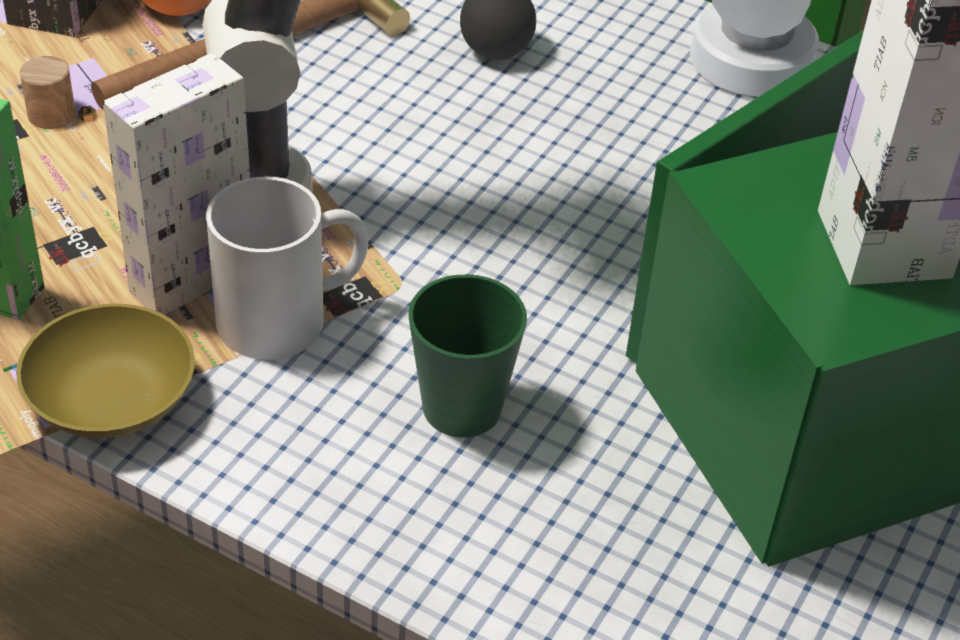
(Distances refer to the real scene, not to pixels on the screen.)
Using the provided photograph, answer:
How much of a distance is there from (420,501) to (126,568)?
1.03 metres

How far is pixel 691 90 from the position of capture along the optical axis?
4.729ft

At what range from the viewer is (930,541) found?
1105mm

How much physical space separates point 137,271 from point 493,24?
39.7 centimetres

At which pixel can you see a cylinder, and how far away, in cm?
(47, 92), 133.4 cm

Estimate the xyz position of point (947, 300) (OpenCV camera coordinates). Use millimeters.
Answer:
(280, -12, 998)

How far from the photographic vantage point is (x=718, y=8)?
139.6 cm

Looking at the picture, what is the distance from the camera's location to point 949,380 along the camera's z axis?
1.01m

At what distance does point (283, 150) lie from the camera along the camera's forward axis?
125.8 centimetres

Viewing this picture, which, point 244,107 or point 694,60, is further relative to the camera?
point 694,60

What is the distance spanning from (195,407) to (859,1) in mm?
1745

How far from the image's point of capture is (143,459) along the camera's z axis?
3.678 ft

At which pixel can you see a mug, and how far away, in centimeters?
[278, 281], 113.9 centimeters

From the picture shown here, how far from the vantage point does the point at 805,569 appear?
3.555 ft

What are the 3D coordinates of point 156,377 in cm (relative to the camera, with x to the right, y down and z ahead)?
(-22.7, 4.0, 116.7)

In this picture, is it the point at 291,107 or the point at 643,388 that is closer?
the point at 643,388

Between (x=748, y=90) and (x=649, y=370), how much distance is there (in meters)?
0.36

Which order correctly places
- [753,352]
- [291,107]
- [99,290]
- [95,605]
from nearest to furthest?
[753,352] → [99,290] → [291,107] → [95,605]

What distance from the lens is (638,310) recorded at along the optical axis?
1.17 m
